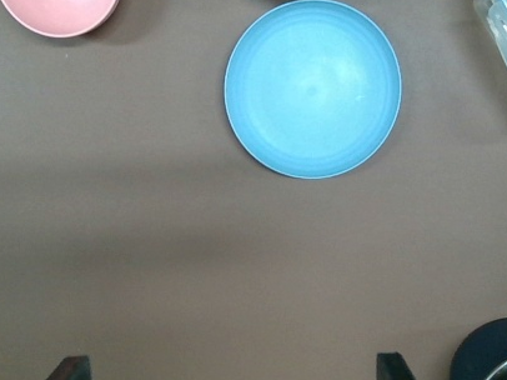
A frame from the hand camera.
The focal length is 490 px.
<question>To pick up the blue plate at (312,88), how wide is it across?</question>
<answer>about 20.3 cm</answer>
